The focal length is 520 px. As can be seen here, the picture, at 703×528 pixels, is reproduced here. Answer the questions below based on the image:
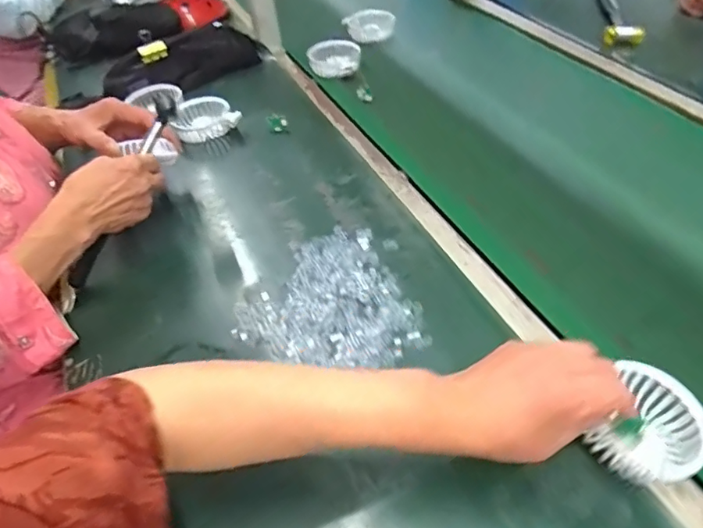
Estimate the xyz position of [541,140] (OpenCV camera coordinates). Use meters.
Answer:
(0.326, -0.211, 0.894)

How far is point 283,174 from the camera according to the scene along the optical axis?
72.0 centimetres

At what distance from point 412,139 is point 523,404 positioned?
69.0 cm

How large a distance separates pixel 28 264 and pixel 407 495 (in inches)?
16.06

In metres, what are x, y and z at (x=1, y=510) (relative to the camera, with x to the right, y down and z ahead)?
(-0.161, 0.113, 0.240)

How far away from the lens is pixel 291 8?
1.223m

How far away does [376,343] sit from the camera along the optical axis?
19.64 inches

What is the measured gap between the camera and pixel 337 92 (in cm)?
89.7

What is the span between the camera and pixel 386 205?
0.640 m

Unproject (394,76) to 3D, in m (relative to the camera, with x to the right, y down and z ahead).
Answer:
(0.075, -0.330, 0.920)

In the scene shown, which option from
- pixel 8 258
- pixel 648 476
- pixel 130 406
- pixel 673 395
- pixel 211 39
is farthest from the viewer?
pixel 211 39

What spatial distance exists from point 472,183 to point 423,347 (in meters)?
0.511

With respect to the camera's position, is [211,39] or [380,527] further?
[211,39]

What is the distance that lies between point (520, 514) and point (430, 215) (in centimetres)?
34.3

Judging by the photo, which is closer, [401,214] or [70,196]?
[70,196]

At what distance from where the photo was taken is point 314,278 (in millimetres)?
569

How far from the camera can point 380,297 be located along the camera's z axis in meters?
0.534

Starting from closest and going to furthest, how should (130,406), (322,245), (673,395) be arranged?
(130,406)
(673,395)
(322,245)

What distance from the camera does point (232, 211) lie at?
67.4cm

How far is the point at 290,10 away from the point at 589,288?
90.7cm

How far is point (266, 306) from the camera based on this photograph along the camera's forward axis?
0.548 metres

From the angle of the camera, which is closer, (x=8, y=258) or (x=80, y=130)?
(x=8, y=258)

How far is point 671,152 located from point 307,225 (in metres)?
0.523
